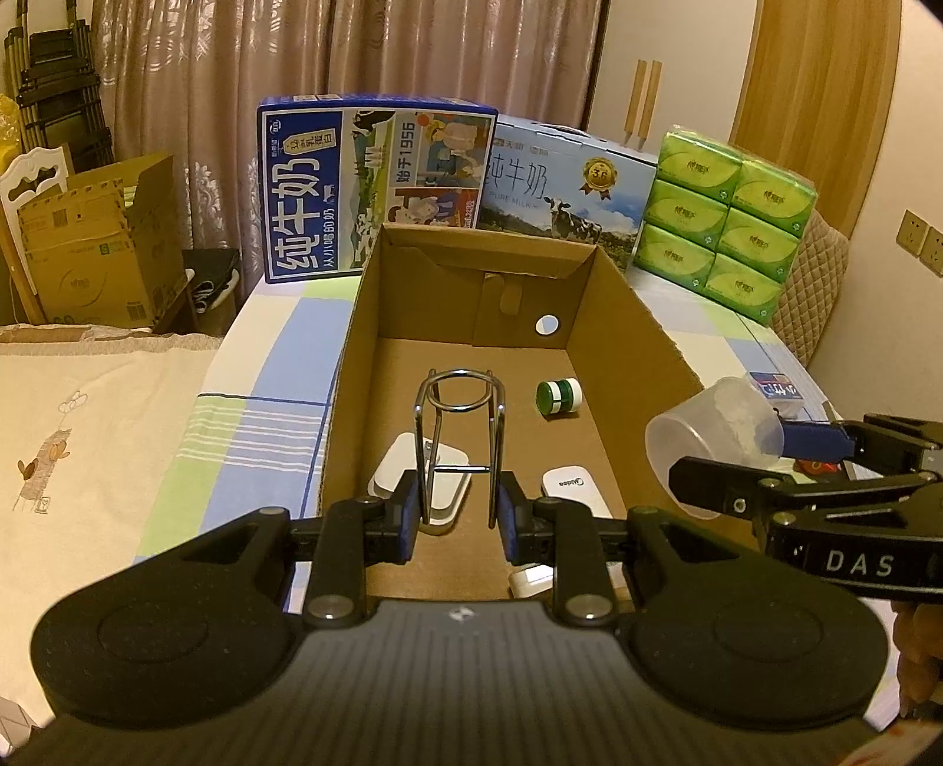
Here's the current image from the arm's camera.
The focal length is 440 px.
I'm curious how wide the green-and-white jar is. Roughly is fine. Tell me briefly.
I'd put it at 4 centimetres.
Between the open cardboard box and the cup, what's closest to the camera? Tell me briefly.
It's the cup.
